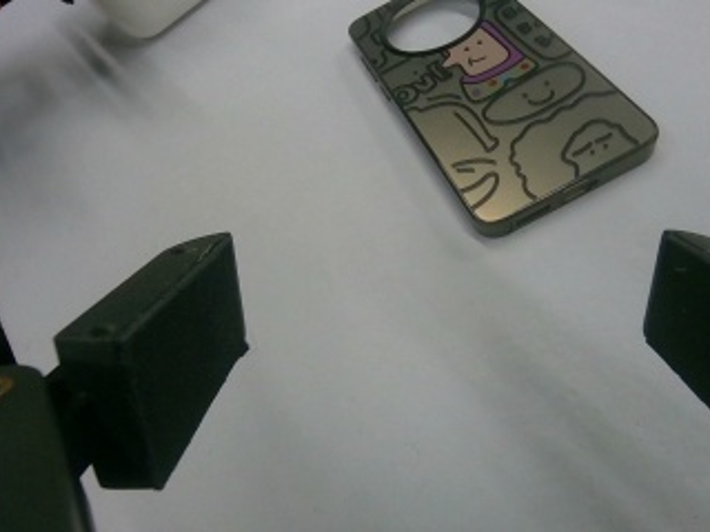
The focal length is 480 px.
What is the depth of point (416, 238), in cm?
19.4
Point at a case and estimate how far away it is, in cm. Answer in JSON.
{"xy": [502, 107], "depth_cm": 20.2}
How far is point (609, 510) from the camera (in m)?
0.130
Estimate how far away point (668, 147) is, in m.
0.182
